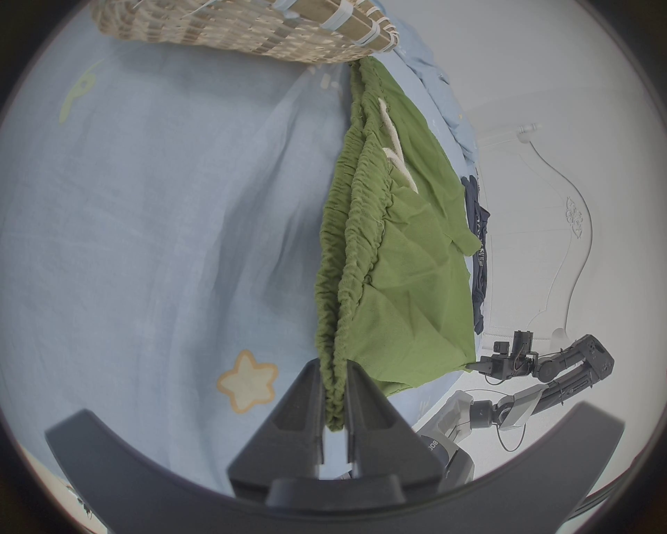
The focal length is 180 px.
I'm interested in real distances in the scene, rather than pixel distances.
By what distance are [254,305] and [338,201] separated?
0.075 metres

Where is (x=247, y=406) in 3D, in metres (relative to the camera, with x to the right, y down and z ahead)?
(-0.049, 0.080, 0.082)

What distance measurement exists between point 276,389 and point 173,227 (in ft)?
0.344

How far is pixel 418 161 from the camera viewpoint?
0.177m

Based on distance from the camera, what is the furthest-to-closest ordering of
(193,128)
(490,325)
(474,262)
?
(490,325)
(474,262)
(193,128)

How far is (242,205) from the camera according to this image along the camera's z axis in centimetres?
8.6

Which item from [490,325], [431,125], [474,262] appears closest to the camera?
[431,125]

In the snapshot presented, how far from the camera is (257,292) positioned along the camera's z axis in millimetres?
92

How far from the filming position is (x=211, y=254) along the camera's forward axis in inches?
3.01

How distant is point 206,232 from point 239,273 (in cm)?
2.6

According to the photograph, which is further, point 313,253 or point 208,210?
point 313,253

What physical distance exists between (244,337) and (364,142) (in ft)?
0.481

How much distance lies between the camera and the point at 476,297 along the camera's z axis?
47.5cm

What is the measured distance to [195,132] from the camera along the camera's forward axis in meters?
0.066

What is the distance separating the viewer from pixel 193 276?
7.1 centimetres

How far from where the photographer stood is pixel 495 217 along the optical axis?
79.0 centimetres

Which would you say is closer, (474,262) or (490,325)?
(474,262)

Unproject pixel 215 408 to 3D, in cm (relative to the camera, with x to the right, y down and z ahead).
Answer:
(-6.3, 7.6, 7.0)

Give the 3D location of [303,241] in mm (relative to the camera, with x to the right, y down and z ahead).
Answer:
(-19, -16, 111)

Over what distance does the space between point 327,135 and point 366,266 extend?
0.109m

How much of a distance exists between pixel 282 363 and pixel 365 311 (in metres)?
0.059

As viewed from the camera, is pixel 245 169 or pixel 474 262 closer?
pixel 245 169

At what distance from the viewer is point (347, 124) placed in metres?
0.140
